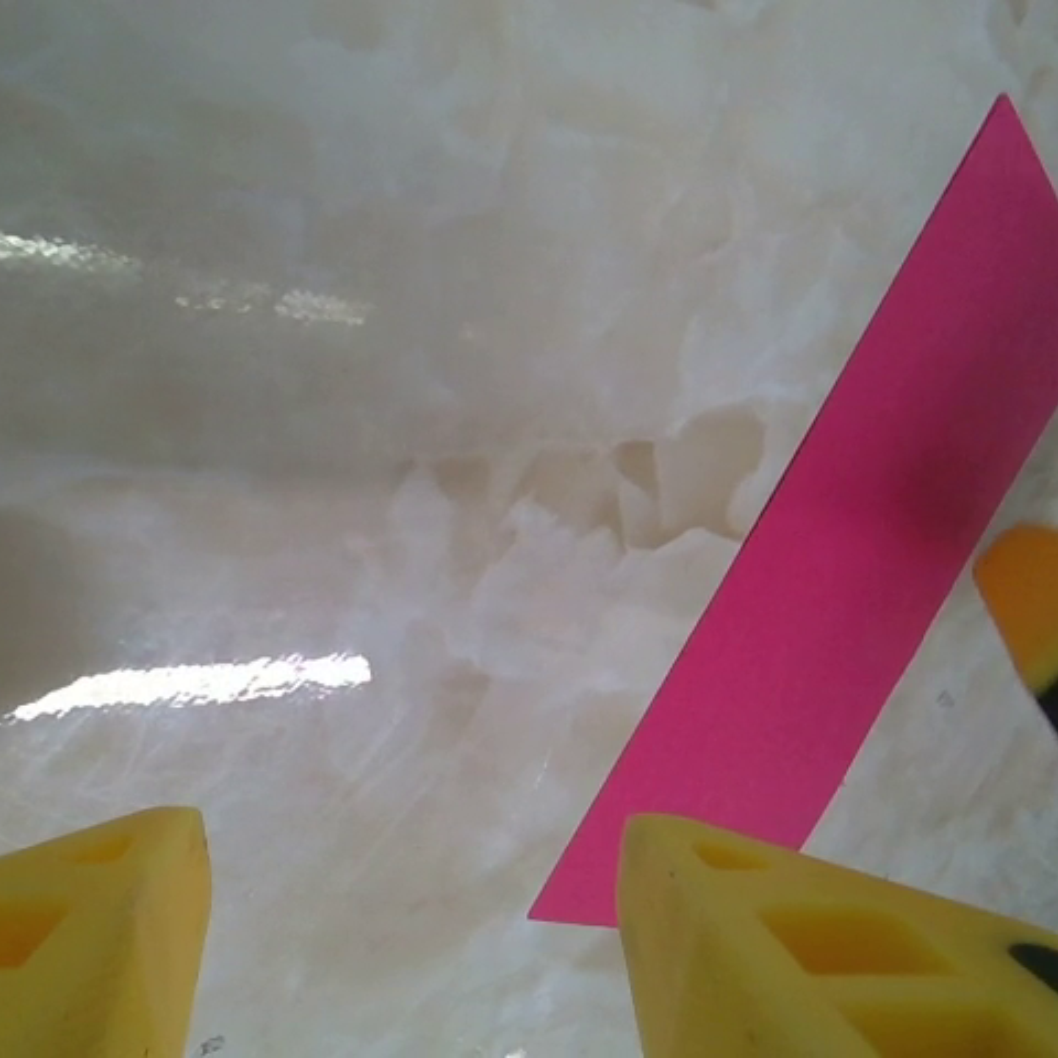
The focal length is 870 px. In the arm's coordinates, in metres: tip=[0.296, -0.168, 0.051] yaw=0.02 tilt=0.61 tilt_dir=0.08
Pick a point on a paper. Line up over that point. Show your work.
Paper: pixel (865, 554)
Going straight down, the gripper lands at: (256, 683)
Gap right in the picture: about 0.151 m
Gap up in the picture: about -0.016 m (as if seen from straight overhead; perspective puts the point's pixel above the landing spot)
Picture right, in the arm's axes = (cos(yaw), sin(yaw)) = (cos(0.02), sin(0.02)) = (1.000, 0.020)
Picture up, in the arm's axes = (-sin(yaw), cos(yaw)) = (-0.020, 1.000)
Move = gap right * picture right + gap up * picture up = 0.151 * (1.000, 0.020) + (-0.016) * (-0.020, 1.000) = (0.151, -0.013) m
New position = tip + move = (0.296, -0.168) + (0.151, -0.013) = (0.447, -0.181) m
Length of the move = sqrt(0.151^2 + (-0.013)^2) = 0.152 m
Lined up before the move (within 0.02 m)? 0.152 >= 0.02, so no
